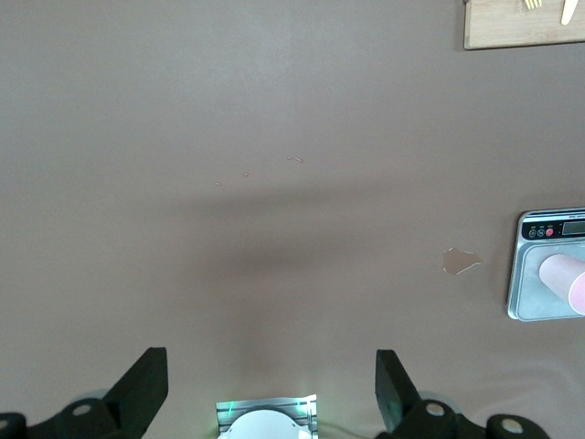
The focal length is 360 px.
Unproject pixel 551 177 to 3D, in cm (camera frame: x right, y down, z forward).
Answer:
(42.4, -7.5, 58.1)

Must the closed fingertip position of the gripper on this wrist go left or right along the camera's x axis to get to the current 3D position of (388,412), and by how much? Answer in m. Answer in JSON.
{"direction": "right", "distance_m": 0.045}

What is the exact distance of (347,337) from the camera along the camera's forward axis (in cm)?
65.4

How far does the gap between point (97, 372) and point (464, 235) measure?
2.317 feet

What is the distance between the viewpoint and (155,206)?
56.3 centimetres

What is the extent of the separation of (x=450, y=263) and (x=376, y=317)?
16.2 cm

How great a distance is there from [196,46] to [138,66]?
89mm

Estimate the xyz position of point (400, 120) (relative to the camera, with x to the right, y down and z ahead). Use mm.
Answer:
(162, -158, 542)

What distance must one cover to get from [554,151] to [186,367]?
2.412 feet

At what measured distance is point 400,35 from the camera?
19.91 inches

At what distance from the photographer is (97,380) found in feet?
2.15

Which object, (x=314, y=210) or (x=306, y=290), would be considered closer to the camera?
(x=314, y=210)

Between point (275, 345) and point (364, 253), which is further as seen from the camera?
point (275, 345)

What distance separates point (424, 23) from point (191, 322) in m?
0.60

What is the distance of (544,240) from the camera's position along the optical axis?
589 millimetres

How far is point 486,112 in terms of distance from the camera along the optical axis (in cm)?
54.4

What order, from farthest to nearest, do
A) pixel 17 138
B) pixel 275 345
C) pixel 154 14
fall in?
pixel 275 345, pixel 17 138, pixel 154 14

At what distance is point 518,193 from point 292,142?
386 millimetres

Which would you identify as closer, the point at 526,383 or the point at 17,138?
the point at 17,138

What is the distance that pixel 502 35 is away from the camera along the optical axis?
1.654ft

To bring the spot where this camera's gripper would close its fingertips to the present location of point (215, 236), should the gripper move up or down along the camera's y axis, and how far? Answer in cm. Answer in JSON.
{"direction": "up", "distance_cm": 4.1}

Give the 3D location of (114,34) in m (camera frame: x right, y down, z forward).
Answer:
(-0.251, -0.263, 0.488)

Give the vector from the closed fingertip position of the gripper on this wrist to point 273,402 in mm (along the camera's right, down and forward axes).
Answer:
(-32, 289, 526)

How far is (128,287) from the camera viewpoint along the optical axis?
60.2 cm

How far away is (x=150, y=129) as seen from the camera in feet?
1.73

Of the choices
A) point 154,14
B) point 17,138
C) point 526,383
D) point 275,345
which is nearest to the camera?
point 154,14

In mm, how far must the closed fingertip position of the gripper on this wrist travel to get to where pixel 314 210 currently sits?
424
